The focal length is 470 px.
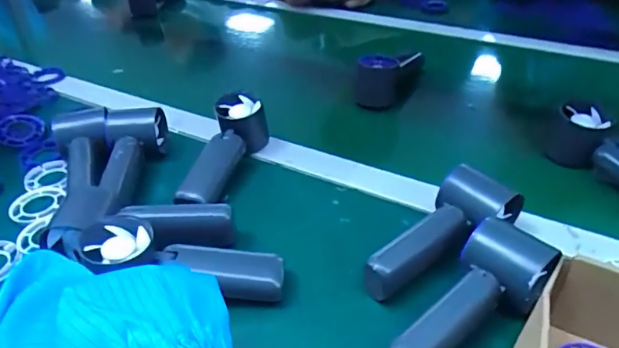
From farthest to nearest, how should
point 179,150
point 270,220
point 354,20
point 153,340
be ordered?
point 354,20 → point 179,150 → point 270,220 → point 153,340

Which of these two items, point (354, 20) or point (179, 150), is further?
point (354, 20)

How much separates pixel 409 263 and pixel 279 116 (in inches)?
43.14

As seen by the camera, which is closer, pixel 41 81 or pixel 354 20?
pixel 41 81

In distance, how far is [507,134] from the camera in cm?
89.7

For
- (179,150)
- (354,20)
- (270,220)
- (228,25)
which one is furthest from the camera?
(228,25)

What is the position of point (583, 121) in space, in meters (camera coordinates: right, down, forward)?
(0.288, -0.055, 0.493)

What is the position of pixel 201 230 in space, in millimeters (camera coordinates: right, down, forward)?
(-92, 48, 401)

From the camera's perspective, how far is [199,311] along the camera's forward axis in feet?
0.771

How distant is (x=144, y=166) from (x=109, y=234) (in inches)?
6.18

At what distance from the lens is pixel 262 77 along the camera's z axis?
1346mm

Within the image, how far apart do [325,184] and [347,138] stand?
2.613 feet

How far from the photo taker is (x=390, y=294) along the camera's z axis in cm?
36.4

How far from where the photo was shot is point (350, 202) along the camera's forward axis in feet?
1.529

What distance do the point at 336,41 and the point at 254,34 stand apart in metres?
0.228

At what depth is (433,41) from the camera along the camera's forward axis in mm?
913

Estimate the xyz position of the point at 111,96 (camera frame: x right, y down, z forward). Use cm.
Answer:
(-28.2, -11.0, 67.3)

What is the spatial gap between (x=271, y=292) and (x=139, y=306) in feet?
0.471

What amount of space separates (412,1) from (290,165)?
0.678 m

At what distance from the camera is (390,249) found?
36.5cm

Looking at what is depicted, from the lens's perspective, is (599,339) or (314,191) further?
(314,191)

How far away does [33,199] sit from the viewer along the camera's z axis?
18.68 inches

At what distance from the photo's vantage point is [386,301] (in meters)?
0.366
